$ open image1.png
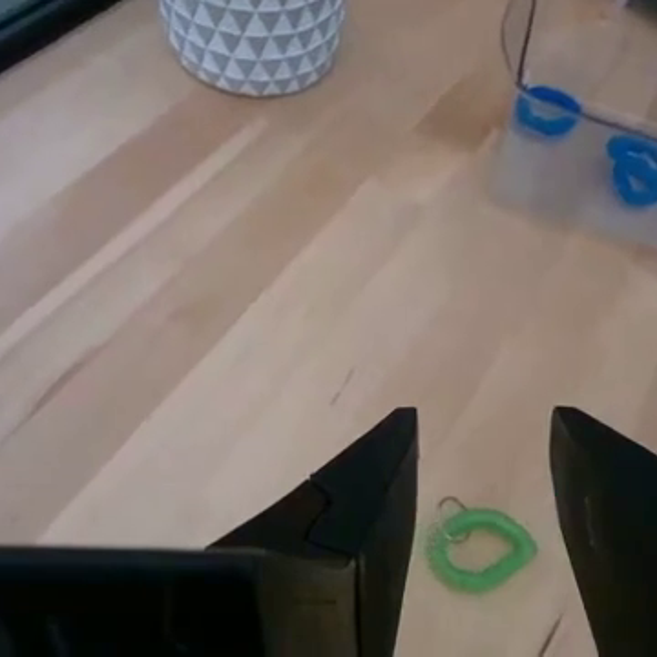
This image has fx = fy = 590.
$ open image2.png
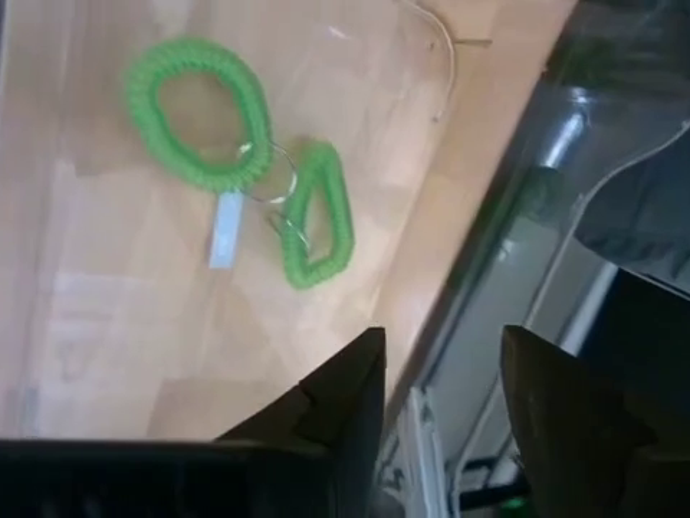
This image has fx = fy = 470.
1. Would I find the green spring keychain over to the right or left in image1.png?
right
